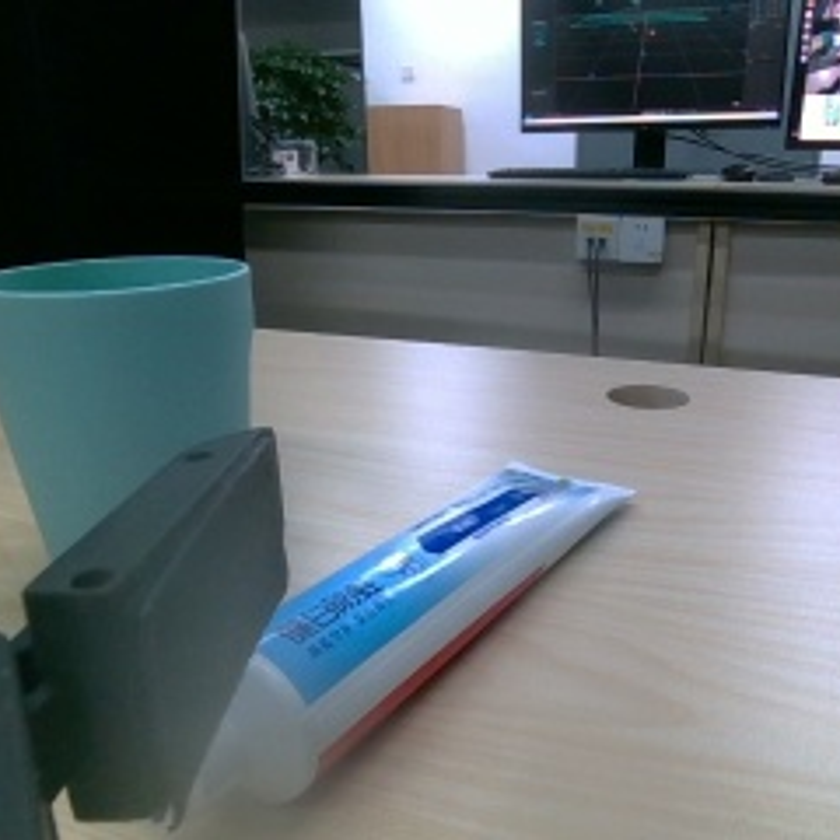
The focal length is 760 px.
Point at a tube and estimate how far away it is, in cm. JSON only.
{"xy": [372, 628], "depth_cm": 18.3}
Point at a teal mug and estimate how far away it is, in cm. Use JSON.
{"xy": [110, 337], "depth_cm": 21.8}
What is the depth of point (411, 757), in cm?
18.3
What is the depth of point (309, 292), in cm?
173.1
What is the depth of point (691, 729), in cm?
19.2
